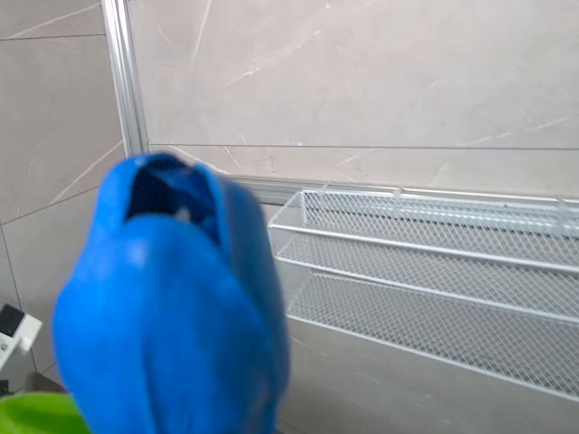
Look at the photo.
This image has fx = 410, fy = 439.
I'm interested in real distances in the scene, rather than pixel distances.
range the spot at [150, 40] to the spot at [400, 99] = 16.8 in
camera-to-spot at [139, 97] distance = 28.1 in
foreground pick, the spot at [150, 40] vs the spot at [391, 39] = the spot at [391, 39]
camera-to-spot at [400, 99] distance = 20.7 in
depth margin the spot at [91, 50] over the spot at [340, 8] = 5.0 in
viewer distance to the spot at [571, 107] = 18.3 in
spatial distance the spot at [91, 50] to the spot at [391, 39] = 19.2 in
